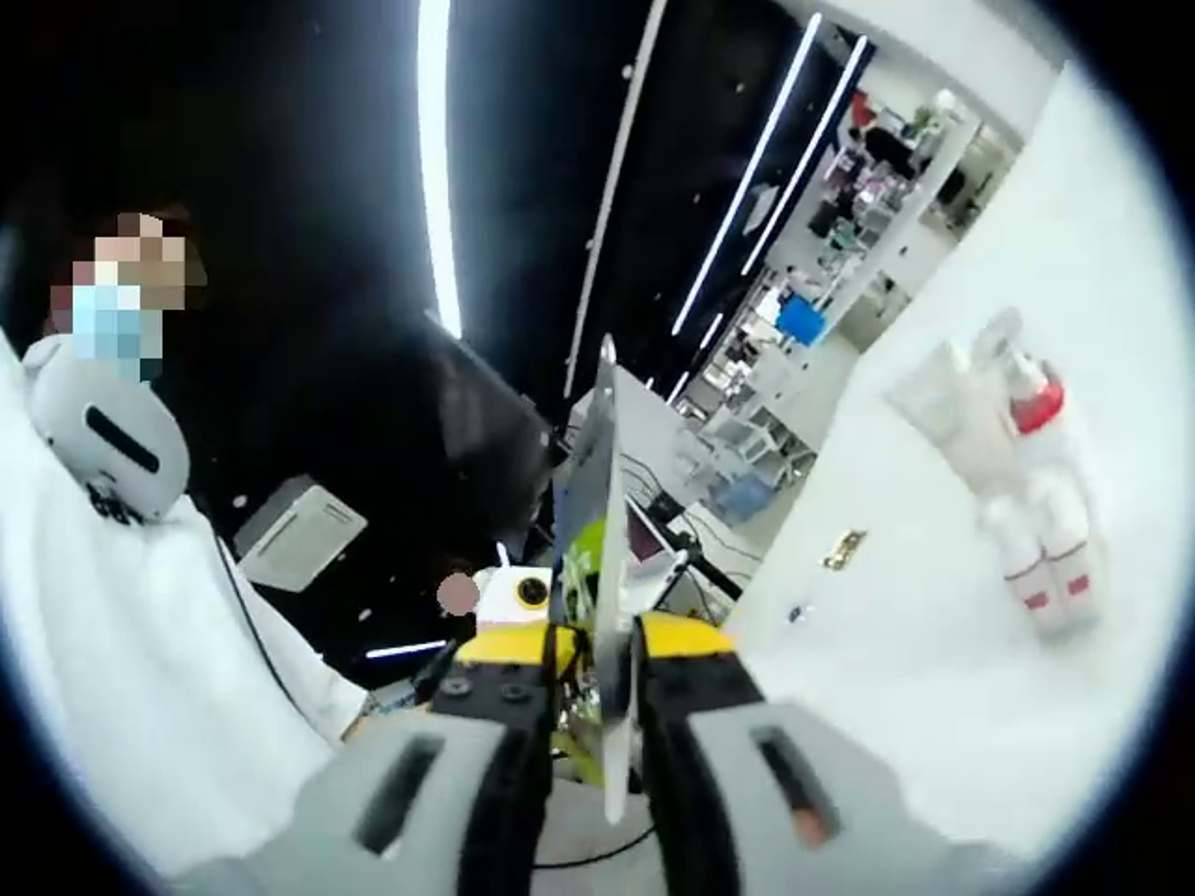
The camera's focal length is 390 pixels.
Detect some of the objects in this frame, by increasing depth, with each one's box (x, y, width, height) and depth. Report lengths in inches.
1. small gold metal part: [822, 530, 44, 41]; 16.9 in
2. laptop: [622, 498, 69, 116]; 30.9 in
3. small blue object: [775, 297, 50, 48]; 101.6 in
4. white chair: [700, 407, 80, 60]; 135.1 in

